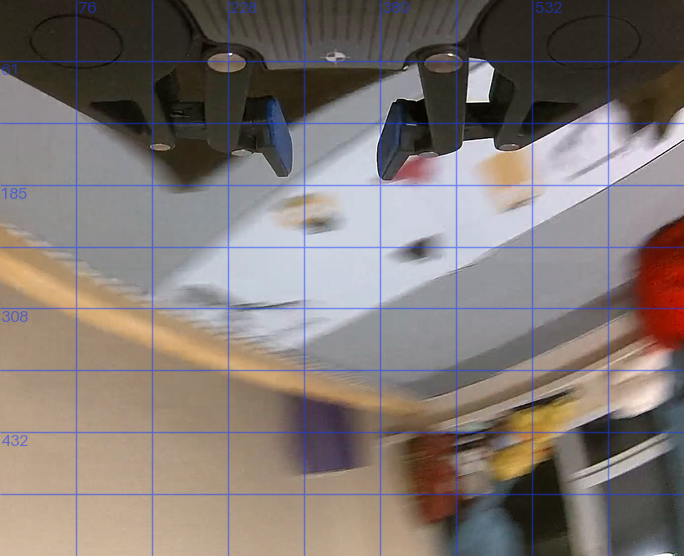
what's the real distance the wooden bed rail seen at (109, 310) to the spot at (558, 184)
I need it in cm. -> 67.6
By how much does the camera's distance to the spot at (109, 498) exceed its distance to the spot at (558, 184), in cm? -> 22.3
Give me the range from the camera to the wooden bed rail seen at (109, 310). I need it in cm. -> 48.2
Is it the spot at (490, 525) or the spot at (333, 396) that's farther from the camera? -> spot at (490, 525)
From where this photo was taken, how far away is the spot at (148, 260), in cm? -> 44.5
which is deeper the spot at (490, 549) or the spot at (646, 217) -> spot at (490, 549)
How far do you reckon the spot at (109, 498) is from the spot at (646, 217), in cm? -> 133.6
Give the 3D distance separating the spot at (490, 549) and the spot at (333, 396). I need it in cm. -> 130.4
